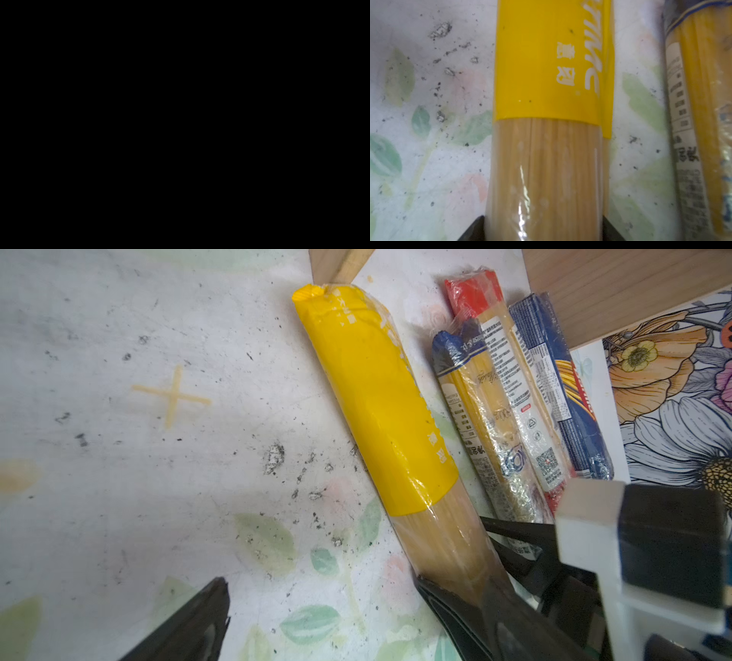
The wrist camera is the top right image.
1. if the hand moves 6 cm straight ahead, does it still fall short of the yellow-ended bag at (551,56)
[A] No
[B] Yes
[A]
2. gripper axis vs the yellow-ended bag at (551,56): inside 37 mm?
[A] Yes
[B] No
[B]
